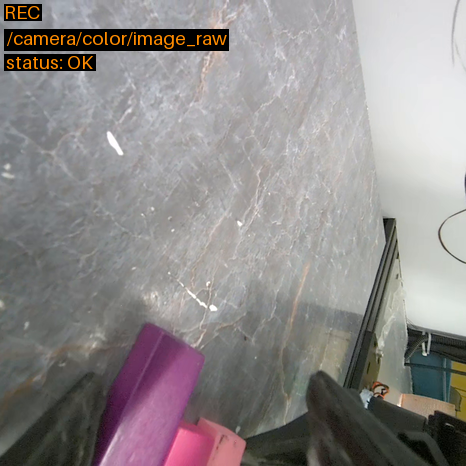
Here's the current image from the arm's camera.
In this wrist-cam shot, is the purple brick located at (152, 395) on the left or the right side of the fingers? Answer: Pretty sure it's left.
